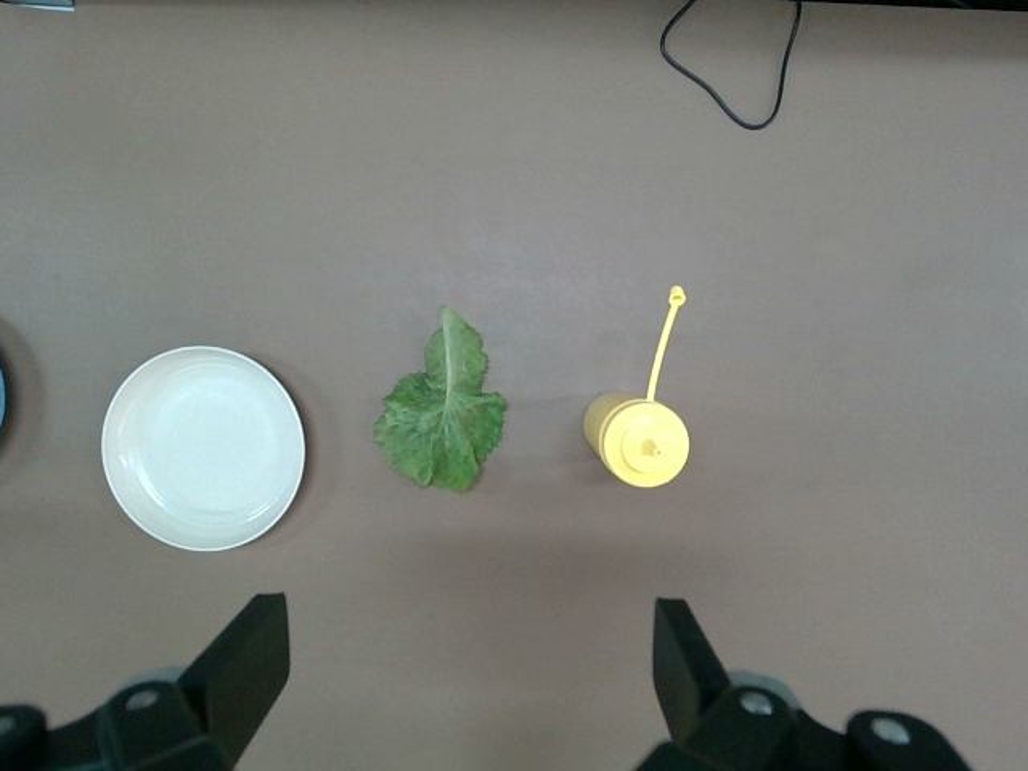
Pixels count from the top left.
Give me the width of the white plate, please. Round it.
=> ~0.20 meters
